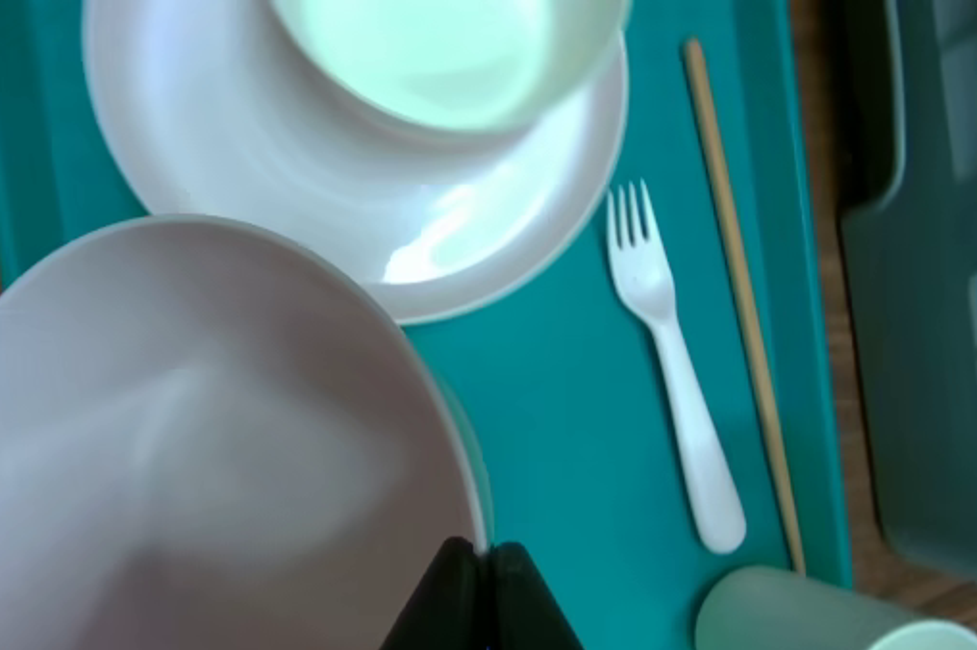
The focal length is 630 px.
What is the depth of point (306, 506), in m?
0.168
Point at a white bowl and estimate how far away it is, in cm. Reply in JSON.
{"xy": [195, 491], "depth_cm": 16.7}
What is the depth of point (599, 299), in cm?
25.7
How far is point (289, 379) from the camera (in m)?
0.163
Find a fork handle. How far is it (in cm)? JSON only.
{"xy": [720, 520], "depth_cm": 26.4}
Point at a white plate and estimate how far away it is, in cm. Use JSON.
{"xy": [441, 218], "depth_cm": 23.7}
